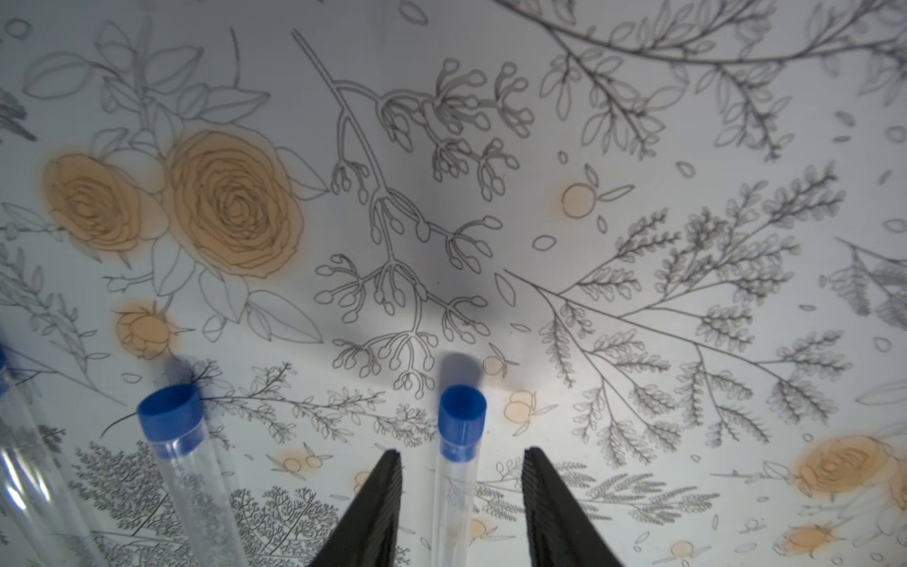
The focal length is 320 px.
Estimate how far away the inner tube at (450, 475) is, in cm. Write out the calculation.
Real size ≈ 1.5 cm
Opposite edges: (436, 474), (475, 478)
Size in the image = √((475 - 436)² + (478 - 474)²) = 39 px
Distance from the camera = focal length × real size / size in the image = 320 × 1.5 / 39 = 12.3 cm
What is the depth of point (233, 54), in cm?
7.8
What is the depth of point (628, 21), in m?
0.073
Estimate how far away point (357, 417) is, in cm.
11.6
